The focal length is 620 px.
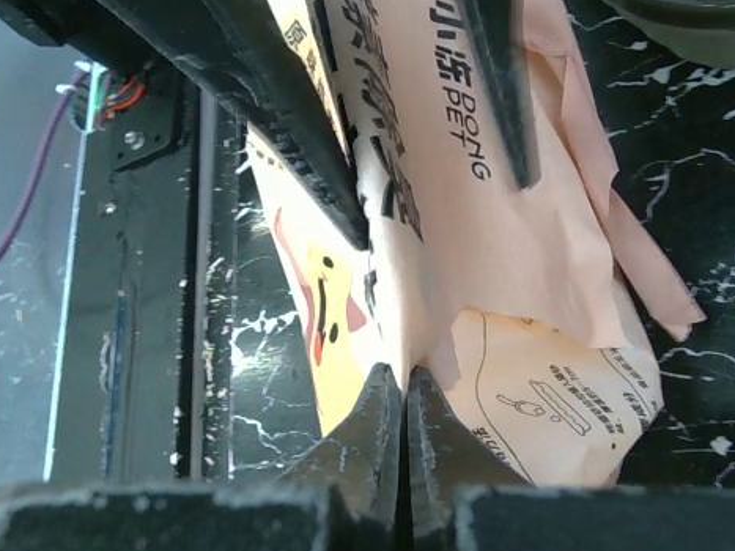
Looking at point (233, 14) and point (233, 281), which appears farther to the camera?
point (233, 281)

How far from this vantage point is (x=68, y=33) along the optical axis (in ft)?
1.458

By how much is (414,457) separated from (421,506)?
19mm

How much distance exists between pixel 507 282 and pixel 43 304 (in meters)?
0.440

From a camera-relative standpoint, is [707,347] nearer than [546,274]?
No

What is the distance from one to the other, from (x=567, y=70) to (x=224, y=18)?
0.461 feet

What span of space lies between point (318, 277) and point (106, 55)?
36.0cm

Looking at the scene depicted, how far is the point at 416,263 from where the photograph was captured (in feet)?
0.455

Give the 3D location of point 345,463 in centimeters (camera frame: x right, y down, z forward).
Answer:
(-0.3, 2.7, 8.8)

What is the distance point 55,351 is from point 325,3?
39.8cm

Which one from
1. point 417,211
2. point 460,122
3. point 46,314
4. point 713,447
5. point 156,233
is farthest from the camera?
point 46,314

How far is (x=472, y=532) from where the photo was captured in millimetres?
32

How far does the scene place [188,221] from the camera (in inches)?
17.18

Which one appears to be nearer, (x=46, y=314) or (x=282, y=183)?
(x=282, y=183)

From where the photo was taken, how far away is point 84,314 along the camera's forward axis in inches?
18.32

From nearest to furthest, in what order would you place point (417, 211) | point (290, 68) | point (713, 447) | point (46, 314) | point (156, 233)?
point (290, 68) → point (417, 211) → point (713, 447) → point (156, 233) → point (46, 314)

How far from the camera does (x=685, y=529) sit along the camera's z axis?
0.102 ft

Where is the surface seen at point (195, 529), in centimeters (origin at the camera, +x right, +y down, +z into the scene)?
(-0.9, 1.4, 3.3)

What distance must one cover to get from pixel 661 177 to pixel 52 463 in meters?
0.428

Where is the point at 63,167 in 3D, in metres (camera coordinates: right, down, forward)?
(-0.253, -0.090, 0.538)

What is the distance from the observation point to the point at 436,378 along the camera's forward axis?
5.58 inches

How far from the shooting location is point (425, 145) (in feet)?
0.606

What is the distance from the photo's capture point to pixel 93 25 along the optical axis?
0.450 meters
